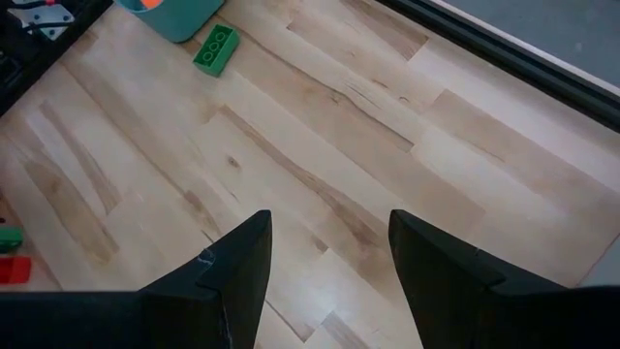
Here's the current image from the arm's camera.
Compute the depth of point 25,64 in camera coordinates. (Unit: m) 0.484m.
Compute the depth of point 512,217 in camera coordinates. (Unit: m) 0.305m.
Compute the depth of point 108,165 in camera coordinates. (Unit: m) 0.425m.
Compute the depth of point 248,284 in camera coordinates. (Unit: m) 0.074m.
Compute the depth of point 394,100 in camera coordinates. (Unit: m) 0.363m.
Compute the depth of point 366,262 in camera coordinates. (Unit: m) 0.322m.
